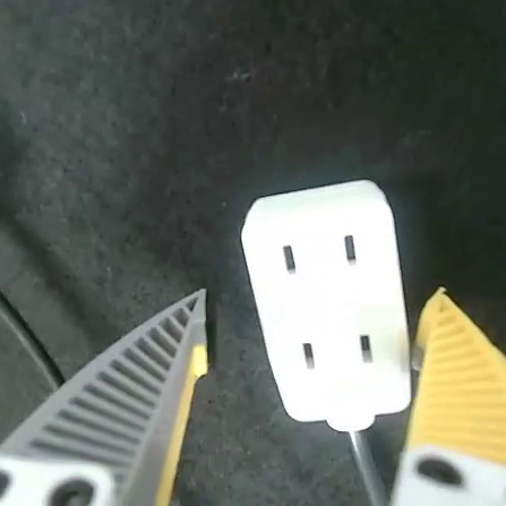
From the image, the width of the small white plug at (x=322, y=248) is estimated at 1 inch.
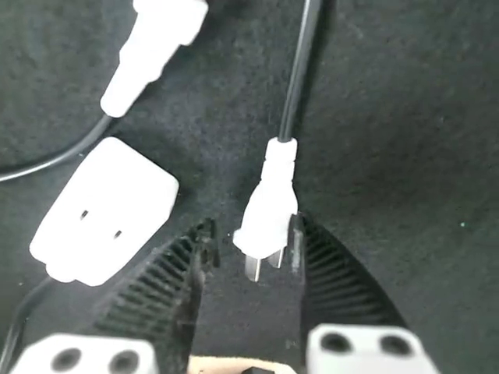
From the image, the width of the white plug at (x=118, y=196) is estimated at 1 inch.
